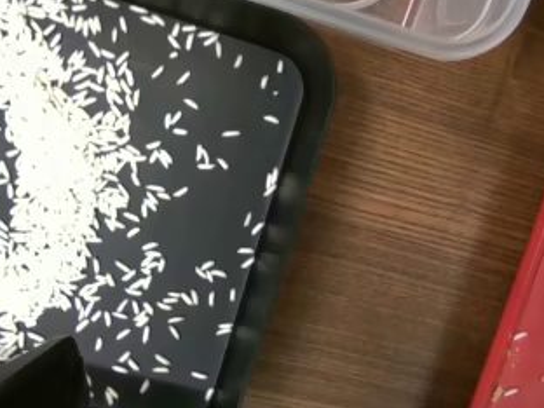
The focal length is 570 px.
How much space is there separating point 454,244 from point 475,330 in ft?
0.135

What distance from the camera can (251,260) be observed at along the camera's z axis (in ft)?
0.793

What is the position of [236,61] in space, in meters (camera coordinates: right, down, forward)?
(-0.014, -0.057, 0.227)

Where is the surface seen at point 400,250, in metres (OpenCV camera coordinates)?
(0.056, 0.020, 0.242)

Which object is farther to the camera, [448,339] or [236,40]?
[448,339]

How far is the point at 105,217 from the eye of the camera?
0.240 metres

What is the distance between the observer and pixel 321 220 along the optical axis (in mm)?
241

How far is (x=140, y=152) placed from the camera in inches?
9.23

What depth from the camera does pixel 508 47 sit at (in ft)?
0.738

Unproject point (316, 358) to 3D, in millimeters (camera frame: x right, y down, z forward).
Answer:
(20, 67, 251)

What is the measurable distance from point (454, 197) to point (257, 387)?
0.389 feet

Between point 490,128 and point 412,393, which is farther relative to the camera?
point 412,393

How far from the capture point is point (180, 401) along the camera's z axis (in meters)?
0.254

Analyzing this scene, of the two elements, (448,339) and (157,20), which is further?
(448,339)

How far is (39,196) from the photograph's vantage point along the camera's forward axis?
23.9 cm

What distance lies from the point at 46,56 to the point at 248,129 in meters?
0.081

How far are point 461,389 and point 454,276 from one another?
0.176ft

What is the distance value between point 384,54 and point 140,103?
0.327 ft

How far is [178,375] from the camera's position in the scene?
252mm

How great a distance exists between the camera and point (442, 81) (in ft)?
0.750

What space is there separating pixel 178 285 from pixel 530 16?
0.610 feet
